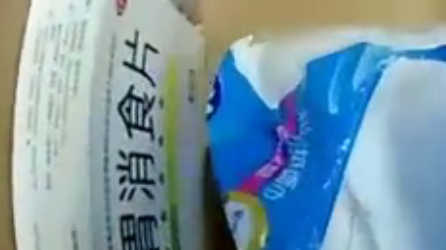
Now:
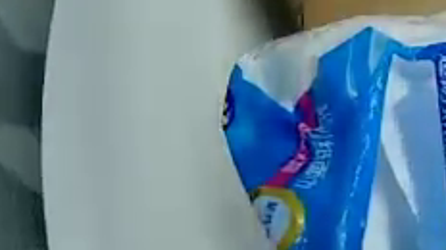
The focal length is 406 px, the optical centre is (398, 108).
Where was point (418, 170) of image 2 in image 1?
moved
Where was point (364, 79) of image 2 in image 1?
moved
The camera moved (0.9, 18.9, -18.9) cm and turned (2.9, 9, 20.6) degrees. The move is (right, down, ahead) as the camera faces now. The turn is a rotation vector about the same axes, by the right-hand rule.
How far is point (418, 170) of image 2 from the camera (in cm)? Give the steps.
Match in image 1: it moved, so can't triangulate
Estimated depth: about 7.8 cm
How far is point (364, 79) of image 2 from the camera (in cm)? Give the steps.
Match in image 1: it moved, so can't triangulate
Estimated depth: about 8.3 cm
